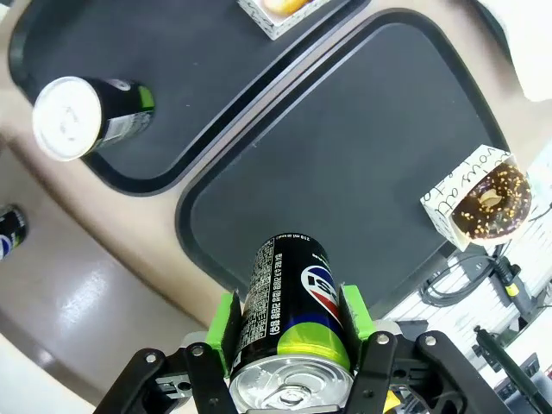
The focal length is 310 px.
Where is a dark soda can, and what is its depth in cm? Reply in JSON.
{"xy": [289, 279], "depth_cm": 13.1}
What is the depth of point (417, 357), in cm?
8.7
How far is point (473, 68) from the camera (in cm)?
27.0
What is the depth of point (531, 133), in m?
0.304
